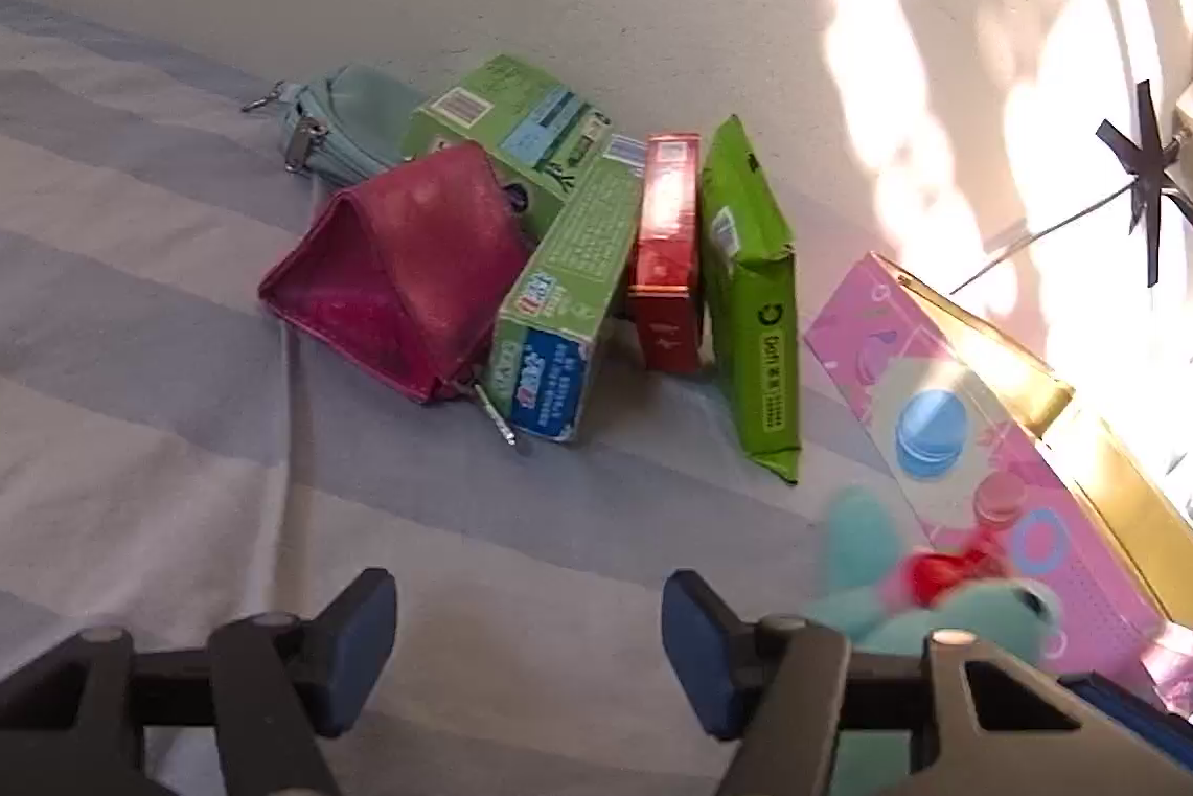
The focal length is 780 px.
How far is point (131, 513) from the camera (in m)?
0.160
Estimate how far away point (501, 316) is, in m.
0.231
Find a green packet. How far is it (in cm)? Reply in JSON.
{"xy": [755, 319], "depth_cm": 26.1}
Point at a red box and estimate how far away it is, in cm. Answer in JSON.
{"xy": [666, 256], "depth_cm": 28.5}
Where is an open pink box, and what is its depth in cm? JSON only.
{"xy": [995, 465], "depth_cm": 30.9}
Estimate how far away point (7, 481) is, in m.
0.147
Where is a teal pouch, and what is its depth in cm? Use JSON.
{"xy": [337, 115], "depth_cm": 32.1}
